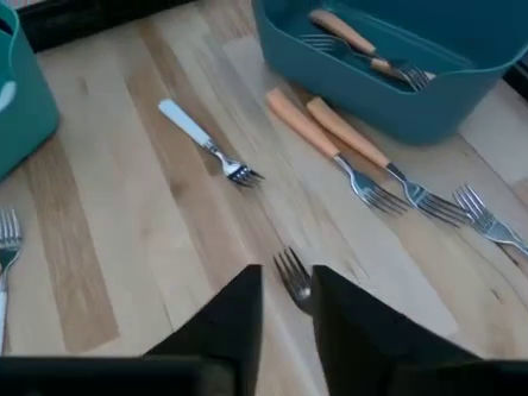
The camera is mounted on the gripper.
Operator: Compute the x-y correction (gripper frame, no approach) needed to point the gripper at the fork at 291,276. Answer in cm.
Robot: Right: 2.6cm; down: 11.6cm.
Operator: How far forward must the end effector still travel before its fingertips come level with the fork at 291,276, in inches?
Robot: Around 8.1in.
